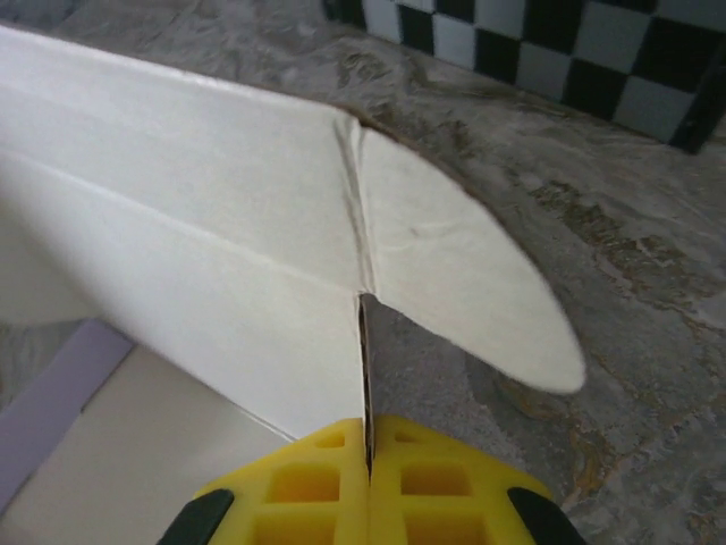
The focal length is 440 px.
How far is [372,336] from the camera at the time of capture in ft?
0.914

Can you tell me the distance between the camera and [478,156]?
0.331 meters

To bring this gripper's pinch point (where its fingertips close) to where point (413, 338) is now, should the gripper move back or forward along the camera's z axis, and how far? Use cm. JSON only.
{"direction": "forward", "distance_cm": 17.9}

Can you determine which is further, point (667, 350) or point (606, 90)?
point (606, 90)

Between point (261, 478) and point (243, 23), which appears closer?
point (261, 478)

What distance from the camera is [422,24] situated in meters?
0.373

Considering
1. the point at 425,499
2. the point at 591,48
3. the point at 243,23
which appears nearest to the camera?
the point at 425,499

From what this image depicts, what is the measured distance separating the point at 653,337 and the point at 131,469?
308 millimetres

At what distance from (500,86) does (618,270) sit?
182mm

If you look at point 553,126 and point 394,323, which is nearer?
point 394,323

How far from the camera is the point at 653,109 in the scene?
11.54 inches

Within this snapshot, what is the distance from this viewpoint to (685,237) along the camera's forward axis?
0.888ft

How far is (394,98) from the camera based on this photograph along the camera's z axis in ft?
1.238

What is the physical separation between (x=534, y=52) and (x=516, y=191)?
106mm

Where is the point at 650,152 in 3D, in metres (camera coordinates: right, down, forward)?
(0.198, -0.083, 0.304)

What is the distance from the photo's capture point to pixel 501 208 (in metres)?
0.305

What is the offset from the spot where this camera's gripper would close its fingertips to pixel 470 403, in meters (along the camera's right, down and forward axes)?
(0.058, 0.038, 0.155)

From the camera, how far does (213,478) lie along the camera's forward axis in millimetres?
246

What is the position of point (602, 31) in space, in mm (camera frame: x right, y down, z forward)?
(151, -153, 278)

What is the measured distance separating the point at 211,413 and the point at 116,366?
0.254 ft

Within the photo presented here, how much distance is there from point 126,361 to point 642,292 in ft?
1.071

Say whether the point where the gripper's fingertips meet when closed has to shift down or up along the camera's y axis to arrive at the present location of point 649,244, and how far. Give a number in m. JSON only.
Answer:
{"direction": "up", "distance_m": 0.053}

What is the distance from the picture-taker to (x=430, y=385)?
0.257 meters

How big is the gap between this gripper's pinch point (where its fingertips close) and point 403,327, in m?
0.185

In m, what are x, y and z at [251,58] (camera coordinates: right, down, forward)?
(-0.114, -0.216, 0.444)

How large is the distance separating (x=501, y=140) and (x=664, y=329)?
17.1 centimetres

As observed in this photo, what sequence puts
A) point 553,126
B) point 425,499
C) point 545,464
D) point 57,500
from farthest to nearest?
point 553,126 → point 57,500 → point 545,464 → point 425,499
